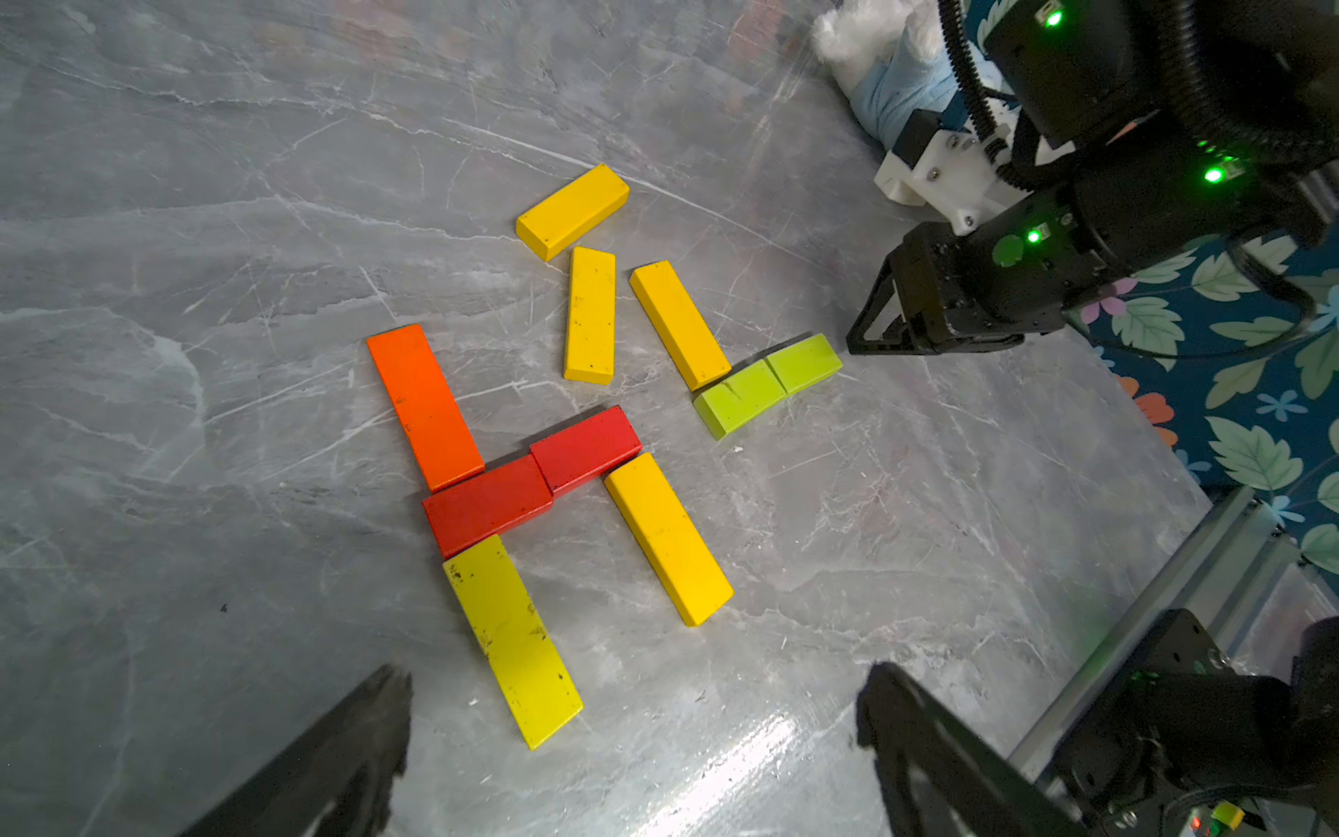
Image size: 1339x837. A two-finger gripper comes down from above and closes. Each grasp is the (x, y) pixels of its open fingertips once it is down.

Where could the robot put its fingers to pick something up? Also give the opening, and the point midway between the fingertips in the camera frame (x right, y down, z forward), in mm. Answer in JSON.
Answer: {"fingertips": [[551, 310], [626, 324]], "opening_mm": 51, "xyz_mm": [-39, -65, 316]}

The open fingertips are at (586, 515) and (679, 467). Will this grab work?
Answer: Yes

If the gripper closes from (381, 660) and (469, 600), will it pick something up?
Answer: No

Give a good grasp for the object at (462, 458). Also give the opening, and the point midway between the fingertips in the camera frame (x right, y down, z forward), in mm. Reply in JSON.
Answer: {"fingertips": [[548, 539], [587, 402]], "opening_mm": 82, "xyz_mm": [-46, 25, 273]}

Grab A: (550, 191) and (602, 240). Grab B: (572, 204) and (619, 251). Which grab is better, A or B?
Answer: A

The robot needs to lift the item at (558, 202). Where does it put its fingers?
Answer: [[543, 178], [614, 250]]

